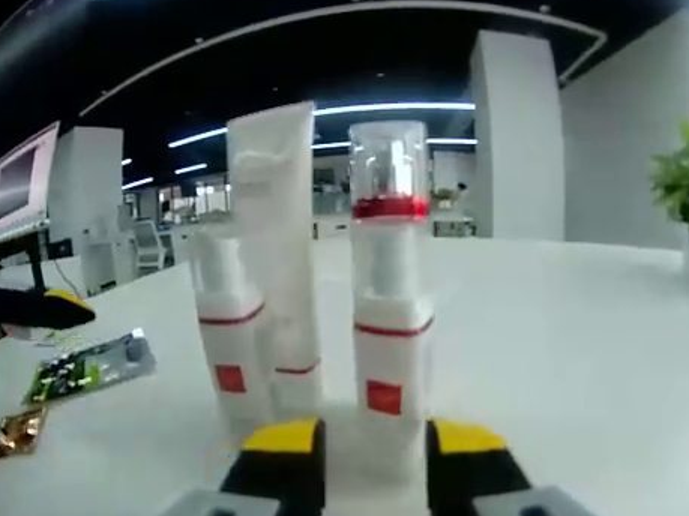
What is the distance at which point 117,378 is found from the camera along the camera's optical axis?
0.232 m

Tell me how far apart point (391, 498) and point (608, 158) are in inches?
122.81

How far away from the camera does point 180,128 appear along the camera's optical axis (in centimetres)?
453.2

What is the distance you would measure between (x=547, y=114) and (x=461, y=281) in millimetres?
2576

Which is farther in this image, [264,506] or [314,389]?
[314,389]

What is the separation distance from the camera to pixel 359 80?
373.1 cm

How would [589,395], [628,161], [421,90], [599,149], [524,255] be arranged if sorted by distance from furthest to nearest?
1. [421,90]
2. [599,149]
3. [628,161]
4. [524,255]
5. [589,395]

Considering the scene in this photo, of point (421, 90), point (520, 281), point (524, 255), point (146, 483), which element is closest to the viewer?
point (146, 483)

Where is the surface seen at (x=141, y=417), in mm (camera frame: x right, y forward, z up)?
(-159, 182, -116)

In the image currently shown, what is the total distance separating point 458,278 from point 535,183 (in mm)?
2340

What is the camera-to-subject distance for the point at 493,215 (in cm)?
244.2

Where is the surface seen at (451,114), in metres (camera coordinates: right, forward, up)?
(1.678, 4.595, 2.386)

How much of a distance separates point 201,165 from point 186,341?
210.86 inches

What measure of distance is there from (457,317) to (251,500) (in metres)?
0.334

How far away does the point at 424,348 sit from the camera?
0.109 m

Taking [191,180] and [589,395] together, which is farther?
[191,180]

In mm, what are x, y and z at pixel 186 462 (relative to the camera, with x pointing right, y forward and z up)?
(-99, 144, -119)

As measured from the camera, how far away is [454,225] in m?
2.520

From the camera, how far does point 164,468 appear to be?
136mm

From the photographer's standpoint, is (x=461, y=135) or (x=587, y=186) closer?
(x=587, y=186)

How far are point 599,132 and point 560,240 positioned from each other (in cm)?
117.1

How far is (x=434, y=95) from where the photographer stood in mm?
4007

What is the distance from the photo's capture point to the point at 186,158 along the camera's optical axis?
4.886 metres
